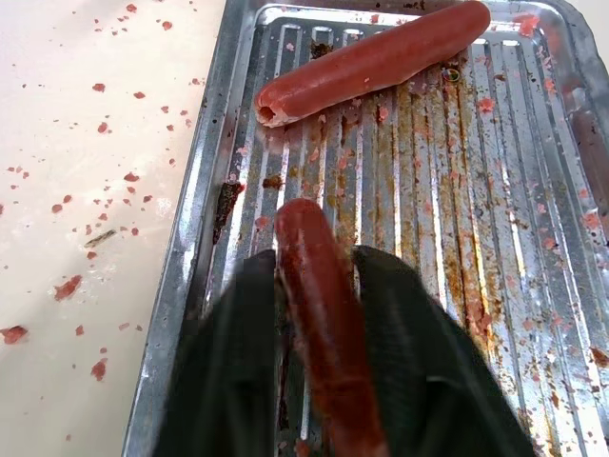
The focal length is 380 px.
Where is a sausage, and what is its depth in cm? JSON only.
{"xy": [382, 61], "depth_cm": 12.9}
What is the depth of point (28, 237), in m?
0.12
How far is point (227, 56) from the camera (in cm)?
13.8
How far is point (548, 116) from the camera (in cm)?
13.7
